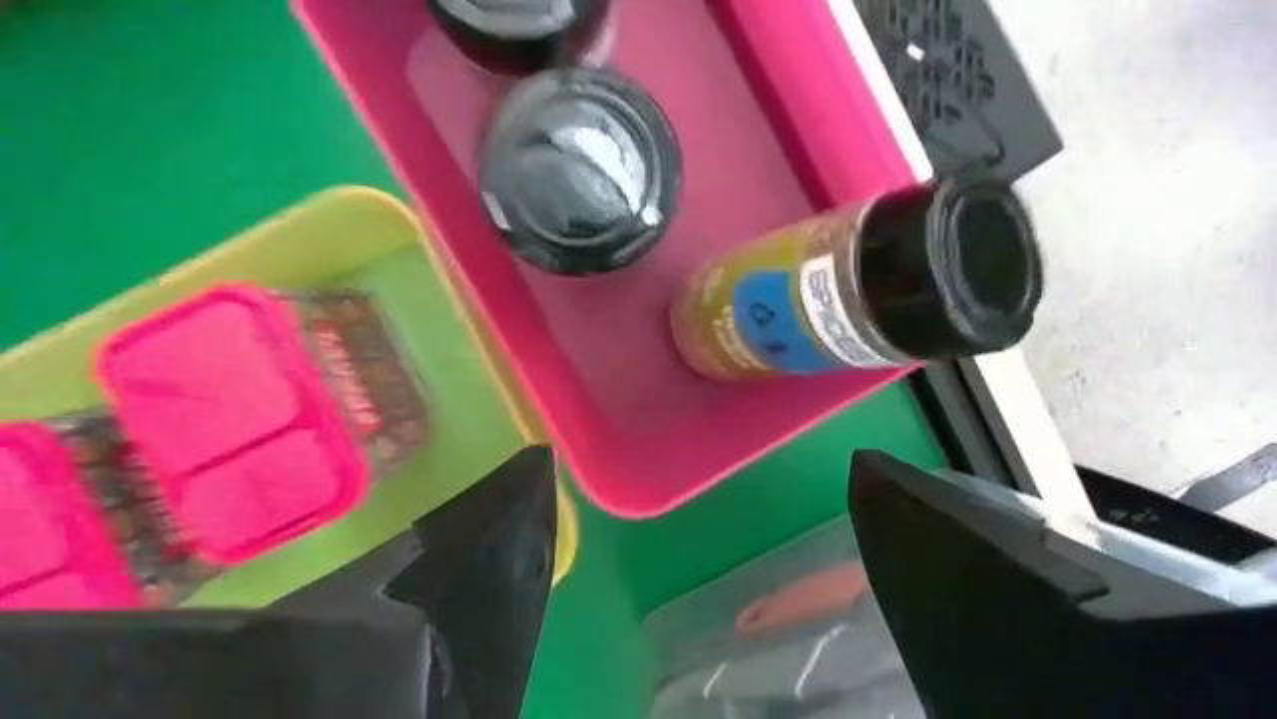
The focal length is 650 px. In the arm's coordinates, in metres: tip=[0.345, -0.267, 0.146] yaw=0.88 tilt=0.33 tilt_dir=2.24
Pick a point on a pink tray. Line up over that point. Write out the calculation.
Pink tray: at (801, 100)
Where the gripper would land: (651, 396)
Offset right in the image ≈ 0.048 m
Offset up in the image ≈ 0.101 m
Image right, in the arm's axes = (cos(yaw), sin(yaw)) = (cos(0.88), sin(0.88)) = (0.637, 0.771)
Image up, in the arm's axes = (-sin(yaw), cos(yaw)) = (-0.771, 0.637)
Move = offset right × image right + offset up × image up = 0.048 × (0.637, 0.771) + 0.101 × (-0.771, 0.637) = (-0.047, 0.101) m
New position = tip + move = (0.345, -0.267) + (-0.047, 0.101) = (0.298, -0.166) m
Distance to move = √((-0.047)² + 0.101²) = 0.111 m
Lined up already (within 0.02 m)? 0.111 ≥ 0.02, so no
